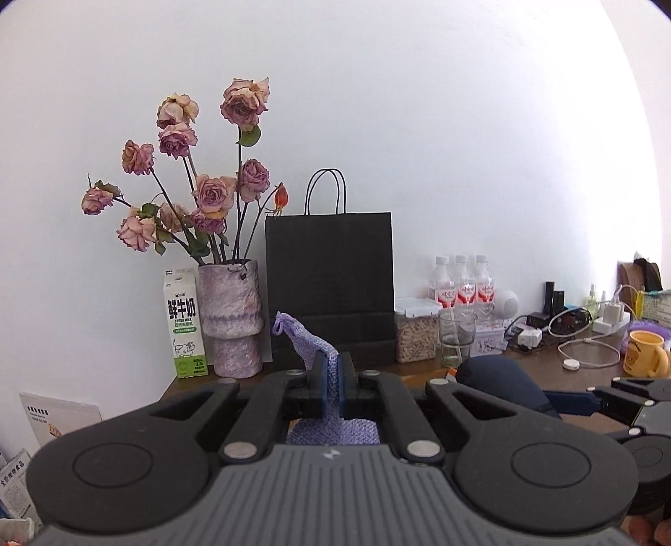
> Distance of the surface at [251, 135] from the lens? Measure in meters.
0.440 m
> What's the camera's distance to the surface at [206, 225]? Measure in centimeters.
49.2 cm
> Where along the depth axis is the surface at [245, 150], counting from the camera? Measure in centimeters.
66.9 cm
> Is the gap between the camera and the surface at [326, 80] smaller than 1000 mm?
yes
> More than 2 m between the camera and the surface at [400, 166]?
no
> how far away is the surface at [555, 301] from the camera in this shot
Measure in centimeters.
78.7 cm
